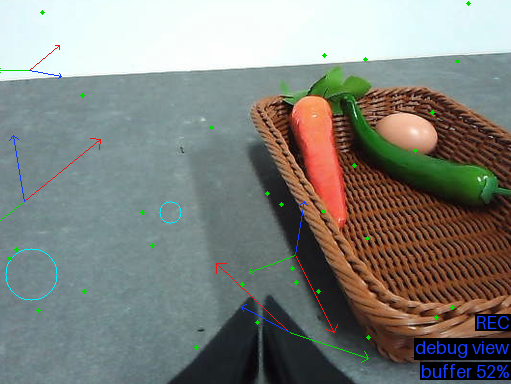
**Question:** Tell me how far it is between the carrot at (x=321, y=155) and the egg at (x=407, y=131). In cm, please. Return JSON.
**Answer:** {"answer_cm": 10.2}

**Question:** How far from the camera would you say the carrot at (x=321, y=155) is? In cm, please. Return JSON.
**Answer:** {"answer_cm": 35.9}

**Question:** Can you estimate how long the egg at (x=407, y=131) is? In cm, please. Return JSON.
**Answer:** {"answer_cm": 5.6}

